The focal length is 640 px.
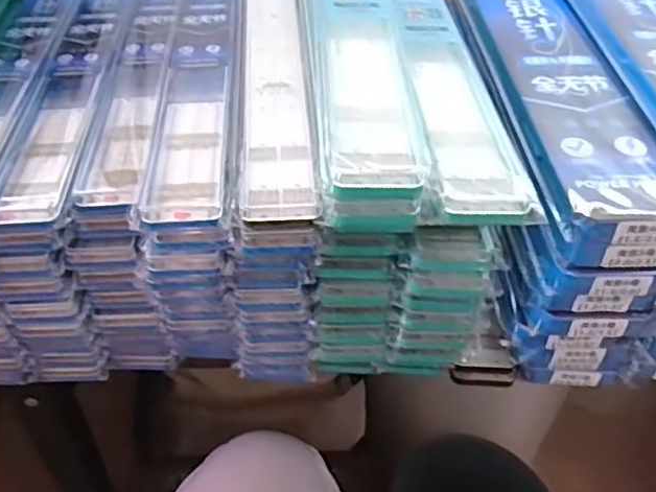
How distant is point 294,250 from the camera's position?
45.0 cm

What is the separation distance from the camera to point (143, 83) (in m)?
0.546

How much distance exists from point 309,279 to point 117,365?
0.209 meters

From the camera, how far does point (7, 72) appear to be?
568 mm

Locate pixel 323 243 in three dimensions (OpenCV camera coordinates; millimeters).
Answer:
(-4, -2, 449)

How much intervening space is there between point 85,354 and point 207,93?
23.9 cm

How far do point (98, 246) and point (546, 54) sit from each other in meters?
0.407

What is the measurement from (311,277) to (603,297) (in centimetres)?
20.5

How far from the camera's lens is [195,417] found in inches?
40.12

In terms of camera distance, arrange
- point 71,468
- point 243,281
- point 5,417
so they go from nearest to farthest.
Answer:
1. point 243,281
2. point 5,417
3. point 71,468

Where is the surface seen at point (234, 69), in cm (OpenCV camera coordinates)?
(-8.3, -15.5, 55.4)

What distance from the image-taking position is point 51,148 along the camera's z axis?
1.609 ft

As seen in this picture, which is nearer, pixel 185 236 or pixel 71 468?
pixel 185 236

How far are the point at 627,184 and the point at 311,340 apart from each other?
25.1 centimetres

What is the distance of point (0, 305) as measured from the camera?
48.8 centimetres

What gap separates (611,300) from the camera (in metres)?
0.470

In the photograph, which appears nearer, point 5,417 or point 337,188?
point 337,188

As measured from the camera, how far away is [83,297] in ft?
1.639

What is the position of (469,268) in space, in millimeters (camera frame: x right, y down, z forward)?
(99, 15, 466)

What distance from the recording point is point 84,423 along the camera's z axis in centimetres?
93.4

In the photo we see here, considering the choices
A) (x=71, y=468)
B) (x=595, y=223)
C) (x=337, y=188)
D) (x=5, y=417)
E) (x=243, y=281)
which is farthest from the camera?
(x=71, y=468)

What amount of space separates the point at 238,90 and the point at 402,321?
23.3 centimetres

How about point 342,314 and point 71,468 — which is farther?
point 71,468
